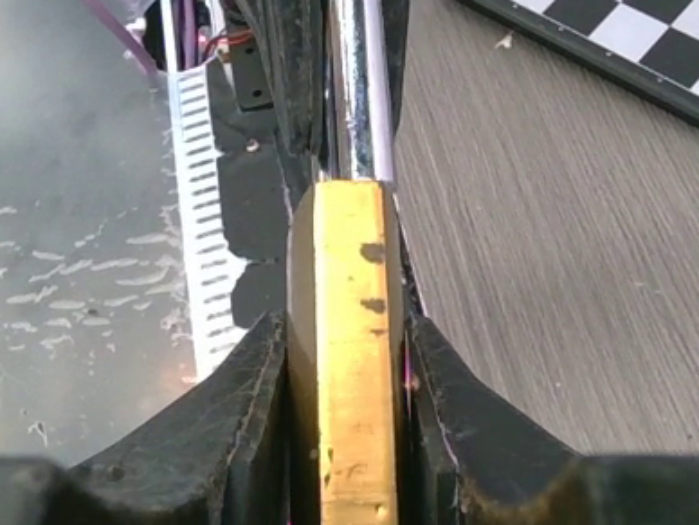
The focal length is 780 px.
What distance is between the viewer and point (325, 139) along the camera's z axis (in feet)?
0.46

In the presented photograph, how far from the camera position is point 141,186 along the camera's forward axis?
1.665 feet

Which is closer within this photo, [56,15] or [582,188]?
[582,188]

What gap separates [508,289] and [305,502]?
13.85 inches

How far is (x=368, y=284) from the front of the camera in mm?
99

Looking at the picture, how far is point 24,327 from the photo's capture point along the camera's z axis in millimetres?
475

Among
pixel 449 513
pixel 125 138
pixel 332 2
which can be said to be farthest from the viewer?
pixel 125 138

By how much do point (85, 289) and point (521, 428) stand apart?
0.43 m

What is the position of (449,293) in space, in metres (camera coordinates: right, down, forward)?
(0.056, 0.017, 0.438)

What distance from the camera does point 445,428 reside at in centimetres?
8.9

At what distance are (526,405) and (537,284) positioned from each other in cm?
6.9

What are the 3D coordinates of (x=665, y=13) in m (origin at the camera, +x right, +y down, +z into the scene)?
(0.196, -0.154, 0.471)

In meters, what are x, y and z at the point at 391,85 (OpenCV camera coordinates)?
(0.008, -0.033, 0.143)

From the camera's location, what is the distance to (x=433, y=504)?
87mm

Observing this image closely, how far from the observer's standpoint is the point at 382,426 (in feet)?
0.30

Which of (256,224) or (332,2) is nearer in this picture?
(332,2)

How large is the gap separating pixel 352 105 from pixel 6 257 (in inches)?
17.07

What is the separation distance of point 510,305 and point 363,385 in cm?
34.4

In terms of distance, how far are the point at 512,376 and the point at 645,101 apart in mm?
194

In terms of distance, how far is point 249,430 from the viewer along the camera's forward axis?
0.09 meters

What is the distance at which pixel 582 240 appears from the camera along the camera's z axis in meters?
0.44

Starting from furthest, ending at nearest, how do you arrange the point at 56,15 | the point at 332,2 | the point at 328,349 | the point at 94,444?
the point at 56,15 > the point at 94,444 > the point at 332,2 > the point at 328,349

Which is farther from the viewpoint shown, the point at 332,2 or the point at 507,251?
the point at 507,251
